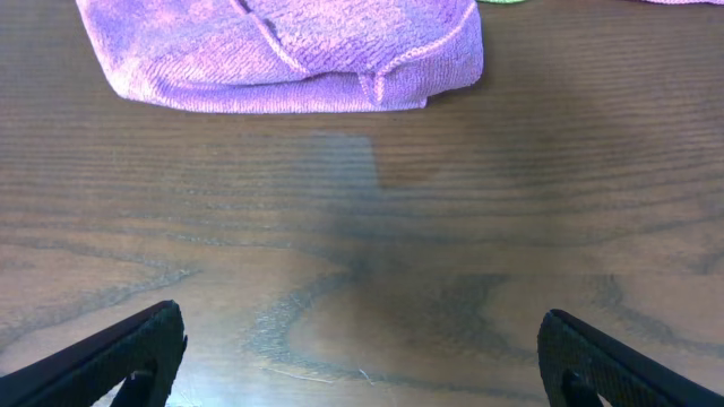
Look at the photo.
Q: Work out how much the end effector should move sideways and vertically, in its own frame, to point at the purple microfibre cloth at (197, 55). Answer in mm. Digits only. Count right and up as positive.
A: [-84, 61]
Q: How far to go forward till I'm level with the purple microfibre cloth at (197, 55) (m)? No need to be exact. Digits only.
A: 0.13
